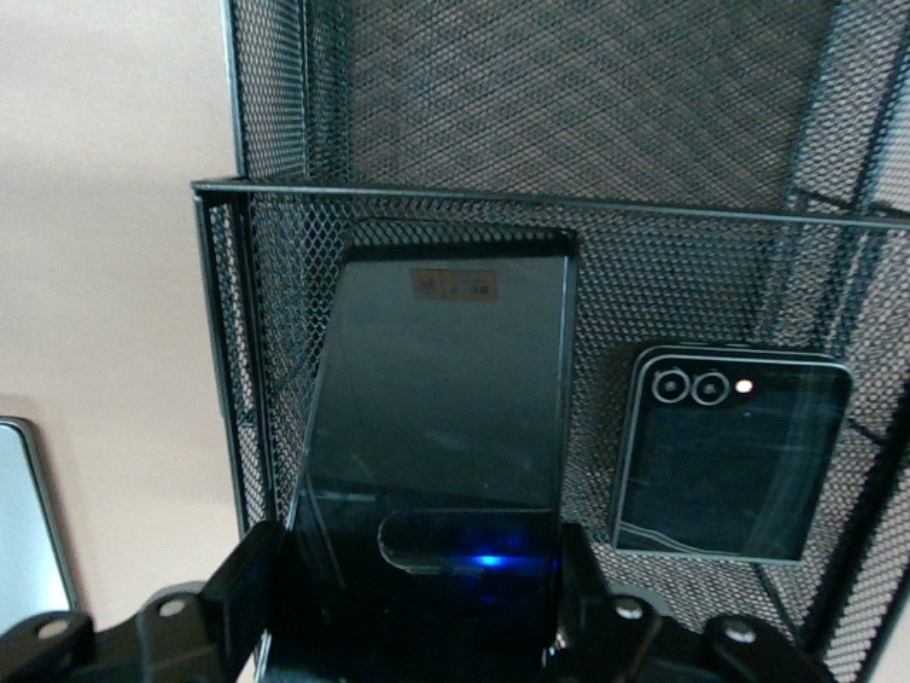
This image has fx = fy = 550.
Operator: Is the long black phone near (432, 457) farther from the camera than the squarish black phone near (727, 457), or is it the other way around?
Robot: squarish black phone
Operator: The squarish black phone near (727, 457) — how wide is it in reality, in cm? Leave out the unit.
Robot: 7.3
